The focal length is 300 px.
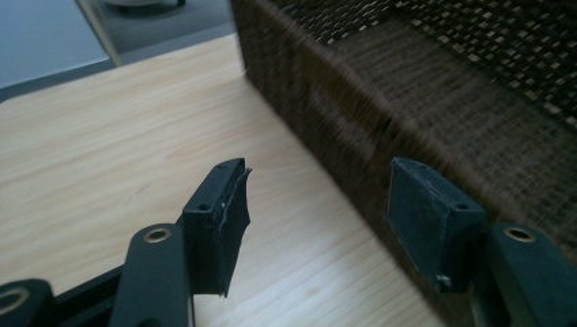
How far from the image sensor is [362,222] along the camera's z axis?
24.9 cm

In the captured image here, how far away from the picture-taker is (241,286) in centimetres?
21.8

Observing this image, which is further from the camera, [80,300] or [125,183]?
[125,183]

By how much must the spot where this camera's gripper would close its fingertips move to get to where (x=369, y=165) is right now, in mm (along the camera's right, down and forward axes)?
(48, -6, 96)

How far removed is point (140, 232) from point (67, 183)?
0.271 meters

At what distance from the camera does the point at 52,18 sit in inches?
44.68

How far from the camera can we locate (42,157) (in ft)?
0.969

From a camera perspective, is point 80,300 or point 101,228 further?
point 101,228

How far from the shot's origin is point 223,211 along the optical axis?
0.250 feet

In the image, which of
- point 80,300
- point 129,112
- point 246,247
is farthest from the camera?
point 129,112

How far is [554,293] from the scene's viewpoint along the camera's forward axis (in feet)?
0.162

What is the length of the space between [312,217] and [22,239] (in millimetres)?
241

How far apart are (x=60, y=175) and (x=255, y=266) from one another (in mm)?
212

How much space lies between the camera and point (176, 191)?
269 mm

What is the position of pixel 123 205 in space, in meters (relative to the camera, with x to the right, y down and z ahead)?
(-0.147, 0.037, 0.261)

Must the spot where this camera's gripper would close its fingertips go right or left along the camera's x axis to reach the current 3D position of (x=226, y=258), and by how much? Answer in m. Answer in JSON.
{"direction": "left", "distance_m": 0.026}

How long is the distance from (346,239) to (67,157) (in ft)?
0.930

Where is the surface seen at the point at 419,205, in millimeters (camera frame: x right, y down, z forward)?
(36, 11, 82)

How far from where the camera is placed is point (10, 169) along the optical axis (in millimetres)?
286

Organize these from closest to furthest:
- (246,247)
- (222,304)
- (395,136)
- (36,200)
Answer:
(395,136)
(222,304)
(246,247)
(36,200)

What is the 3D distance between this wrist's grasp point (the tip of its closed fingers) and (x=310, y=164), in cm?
17.3

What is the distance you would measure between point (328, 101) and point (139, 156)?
0.649 ft

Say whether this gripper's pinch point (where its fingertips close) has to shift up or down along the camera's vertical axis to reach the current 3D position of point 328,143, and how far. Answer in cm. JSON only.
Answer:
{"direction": "up", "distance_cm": 2.4}

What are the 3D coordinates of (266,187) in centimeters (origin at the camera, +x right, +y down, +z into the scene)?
(-2.1, 2.2, 27.1)

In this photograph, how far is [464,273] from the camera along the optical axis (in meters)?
0.072

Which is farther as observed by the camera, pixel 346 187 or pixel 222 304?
pixel 346 187

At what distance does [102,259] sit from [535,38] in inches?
18.09
